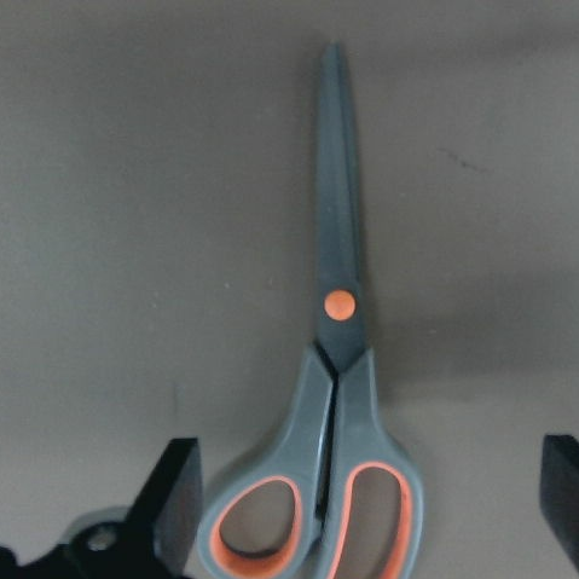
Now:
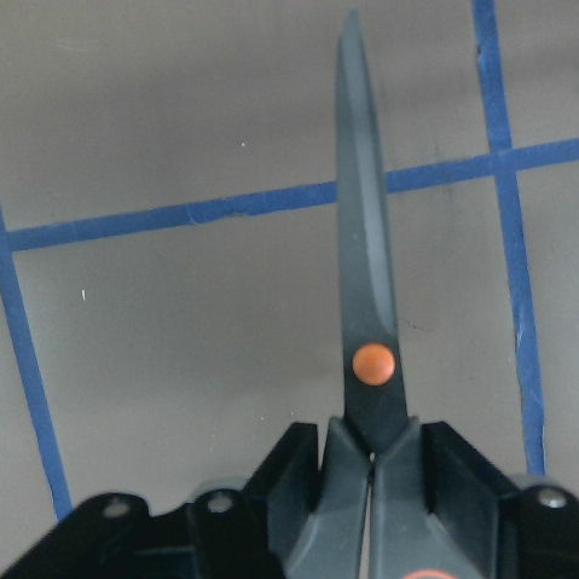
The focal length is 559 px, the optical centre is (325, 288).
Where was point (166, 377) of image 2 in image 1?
[87, 211]
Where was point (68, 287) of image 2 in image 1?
out of view
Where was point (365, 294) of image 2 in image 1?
moved
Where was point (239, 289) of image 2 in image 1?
[205, 82]
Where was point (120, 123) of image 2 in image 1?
out of view
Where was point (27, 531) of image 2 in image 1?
out of view
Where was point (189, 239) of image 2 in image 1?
out of view
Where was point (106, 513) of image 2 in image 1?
on the gripper
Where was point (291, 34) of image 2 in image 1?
out of view
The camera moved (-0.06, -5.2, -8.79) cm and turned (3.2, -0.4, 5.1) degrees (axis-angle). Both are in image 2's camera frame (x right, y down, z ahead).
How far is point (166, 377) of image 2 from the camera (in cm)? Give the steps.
In image 1: (87, 211)
Lens distortion: small
With the camera's turn undone = (87, 211) rotated by (-3.2, 0.4, -5.1) degrees = (88, 264)
Parallax in y = 264 − 377 = -113 px
Pixels from centre = 264 − 288 = -24 px
Depth = (focal length × move down − pixels from centre × move ahead) / parallax = (559 × (-5.2) − (-24) × (-8.79)) / (-113) = (-2906.8 − 210.96) / (-113) = -3117.76 / (-113) = 27.6 cm
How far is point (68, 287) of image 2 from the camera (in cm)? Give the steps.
In image 1: out of view, so can't triangulate
Depth by eye ≈ 26.8 cm
